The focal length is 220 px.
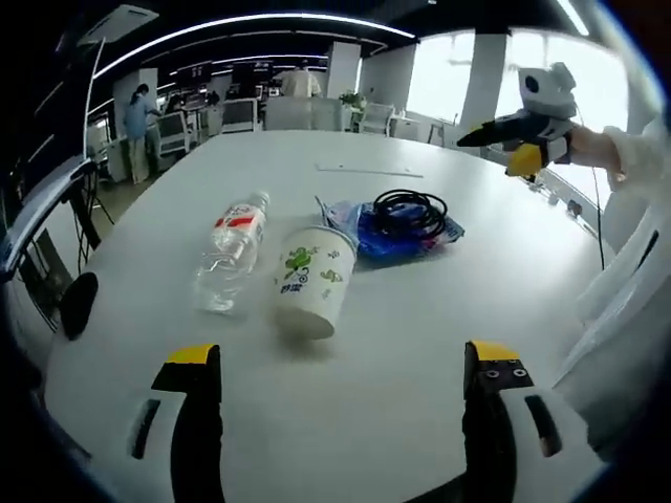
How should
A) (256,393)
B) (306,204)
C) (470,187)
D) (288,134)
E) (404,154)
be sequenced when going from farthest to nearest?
(288,134), (404,154), (470,187), (306,204), (256,393)

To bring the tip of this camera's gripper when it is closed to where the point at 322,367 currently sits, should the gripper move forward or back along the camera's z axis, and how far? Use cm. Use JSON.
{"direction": "forward", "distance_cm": 3.7}

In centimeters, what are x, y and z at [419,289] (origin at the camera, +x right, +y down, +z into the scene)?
(8.8, 4.6, 24.1)

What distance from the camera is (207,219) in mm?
303

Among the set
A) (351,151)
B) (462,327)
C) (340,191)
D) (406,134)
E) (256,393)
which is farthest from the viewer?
(406,134)

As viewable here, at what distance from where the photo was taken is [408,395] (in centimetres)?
14.6

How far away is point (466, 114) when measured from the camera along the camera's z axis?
238.7cm

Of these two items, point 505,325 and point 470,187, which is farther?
point 470,187

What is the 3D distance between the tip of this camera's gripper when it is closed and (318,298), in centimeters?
3.6

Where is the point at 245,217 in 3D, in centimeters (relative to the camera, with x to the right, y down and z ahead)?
(-10.3, -3.4, 21.8)

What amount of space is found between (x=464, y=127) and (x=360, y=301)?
11.040 ft

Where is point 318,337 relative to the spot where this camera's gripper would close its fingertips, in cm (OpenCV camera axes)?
(-1.8, 2.3, 4.8)

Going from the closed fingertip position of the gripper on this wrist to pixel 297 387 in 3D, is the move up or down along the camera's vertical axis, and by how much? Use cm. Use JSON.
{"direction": "down", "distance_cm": 5.6}

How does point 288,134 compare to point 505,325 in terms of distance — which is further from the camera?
point 288,134

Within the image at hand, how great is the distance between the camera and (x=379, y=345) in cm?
18.3

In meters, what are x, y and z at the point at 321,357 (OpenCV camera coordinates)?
(-0.018, 0.090, 0.168)

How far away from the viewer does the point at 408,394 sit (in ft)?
0.480

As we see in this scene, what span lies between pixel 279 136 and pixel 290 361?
0.896 m

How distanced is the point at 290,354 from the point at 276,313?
0.143 feet

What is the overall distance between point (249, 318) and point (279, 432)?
10.8 centimetres

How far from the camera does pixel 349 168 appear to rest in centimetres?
53.2

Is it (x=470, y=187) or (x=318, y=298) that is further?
(x=470, y=187)

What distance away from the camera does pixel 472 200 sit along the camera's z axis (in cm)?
49.8

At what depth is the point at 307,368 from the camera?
159 millimetres

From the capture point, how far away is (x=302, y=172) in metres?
0.483

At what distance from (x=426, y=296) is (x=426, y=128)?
13.296 feet

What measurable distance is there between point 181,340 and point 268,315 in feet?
0.303
